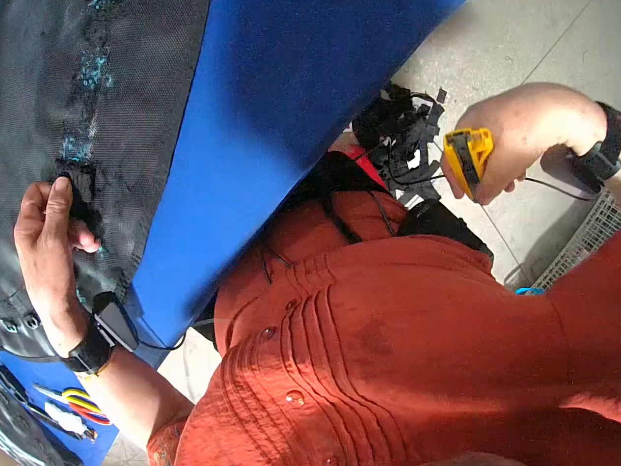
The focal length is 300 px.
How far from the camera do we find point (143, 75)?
0.198 m

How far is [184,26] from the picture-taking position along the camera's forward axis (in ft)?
0.612

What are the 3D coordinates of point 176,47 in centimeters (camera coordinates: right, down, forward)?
(-11.1, -14.8, 19.3)

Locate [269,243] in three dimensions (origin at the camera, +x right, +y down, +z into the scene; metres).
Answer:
(-0.046, 0.012, 0.338)

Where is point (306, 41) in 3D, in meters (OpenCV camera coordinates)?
(-0.005, -0.158, 0.213)

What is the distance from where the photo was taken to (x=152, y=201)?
24.3cm

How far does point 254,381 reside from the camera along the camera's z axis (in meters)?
0.194

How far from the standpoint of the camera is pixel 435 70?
870mm

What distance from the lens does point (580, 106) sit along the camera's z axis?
0.454 ft

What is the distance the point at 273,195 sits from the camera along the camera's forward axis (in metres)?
0.274

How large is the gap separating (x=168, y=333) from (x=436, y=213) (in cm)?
39.0

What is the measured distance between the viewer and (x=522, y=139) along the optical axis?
0.583ft

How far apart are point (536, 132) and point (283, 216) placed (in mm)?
276

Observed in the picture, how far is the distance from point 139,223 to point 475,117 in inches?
12.26

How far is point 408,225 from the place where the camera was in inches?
14.34
